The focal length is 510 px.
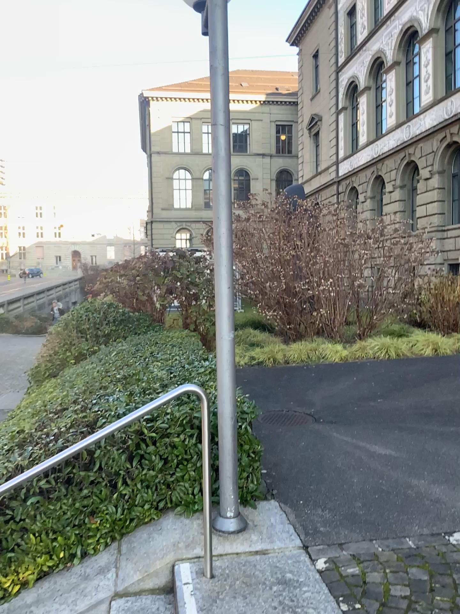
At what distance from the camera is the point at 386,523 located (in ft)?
9.98

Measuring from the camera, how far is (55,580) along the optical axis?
3084 millimetres

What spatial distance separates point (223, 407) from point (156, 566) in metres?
0.91

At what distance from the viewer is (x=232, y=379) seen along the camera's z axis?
3053 mm

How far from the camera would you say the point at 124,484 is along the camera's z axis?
3.46 meters

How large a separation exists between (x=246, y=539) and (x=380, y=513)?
0.88 m

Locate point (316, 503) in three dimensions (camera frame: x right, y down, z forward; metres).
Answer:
(0.57, 1.32, 3.35)

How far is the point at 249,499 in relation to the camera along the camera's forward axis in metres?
3.34

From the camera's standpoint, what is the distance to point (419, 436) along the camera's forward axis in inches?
184

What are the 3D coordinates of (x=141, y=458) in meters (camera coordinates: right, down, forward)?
(-0.59, 1.07, 3.48)

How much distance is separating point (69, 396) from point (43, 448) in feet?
3.25

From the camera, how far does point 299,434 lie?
16.1ft

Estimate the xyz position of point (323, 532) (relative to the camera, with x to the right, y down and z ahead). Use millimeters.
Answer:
(544, 1336, 2959)

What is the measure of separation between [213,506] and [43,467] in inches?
48.7

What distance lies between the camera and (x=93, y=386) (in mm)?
4648

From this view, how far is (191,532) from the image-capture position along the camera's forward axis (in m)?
2.98
